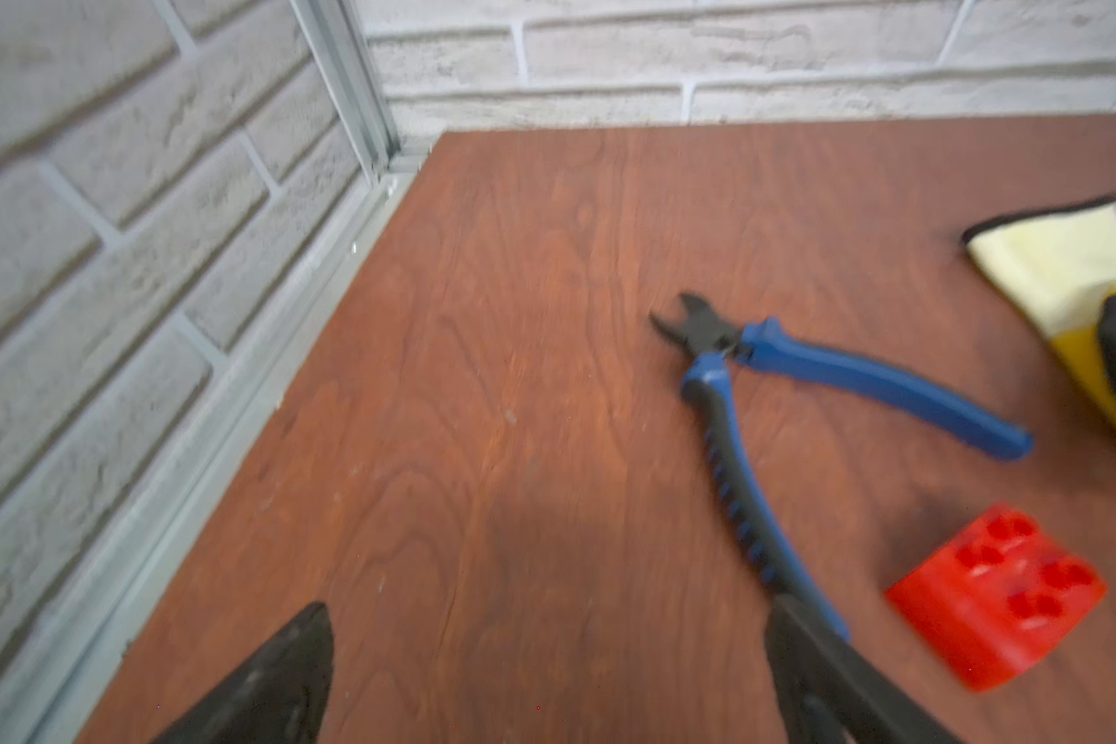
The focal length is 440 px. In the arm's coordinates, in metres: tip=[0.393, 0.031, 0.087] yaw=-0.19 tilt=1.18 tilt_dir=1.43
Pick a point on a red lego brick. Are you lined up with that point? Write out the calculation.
Red lego brick: pixel (1003, 592)
Where the gripper would land, going straight down: (582, 669)
Error right in the image: about 0.130 m
Error up in the image: about 0.014 m
Image right, in the arm's axes = (cos(yaw), sin(yaw)) = (cos(-0.19), sin(-0.19)) = (0.982, -0.189)
Image up, in the arm's axes = (-sin(yaw), cos(yaw)) = (0.189, 0.982)
Move = error right * image right + error up * image up = 0.130 * (0.982, -0.189) + 0.014 * (0.189, 0.982) = (0.130, -0.011) m
Goal = tip + move = (0.393, 0.031) + (0.130, -0.011) = (0.523, 0.020) m
Distance to move = sqrt(0.130^2 + (-0.011)^2) = 0.130 m
Lined up (within 0.02 m)? 0.130 >= 0.02, so no
